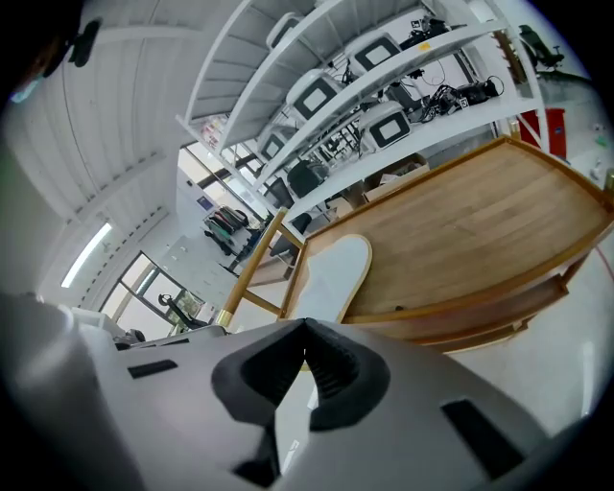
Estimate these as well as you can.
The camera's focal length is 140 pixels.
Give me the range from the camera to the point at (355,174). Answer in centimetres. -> ~80.4 cm
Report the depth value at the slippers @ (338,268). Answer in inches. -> ~9.7 in
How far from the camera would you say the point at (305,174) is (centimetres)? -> ~111.3 cm
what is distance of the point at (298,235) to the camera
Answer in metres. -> ~1.299 m
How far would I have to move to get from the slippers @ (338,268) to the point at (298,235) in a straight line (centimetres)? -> ~107.1 cm
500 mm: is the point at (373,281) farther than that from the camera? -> no
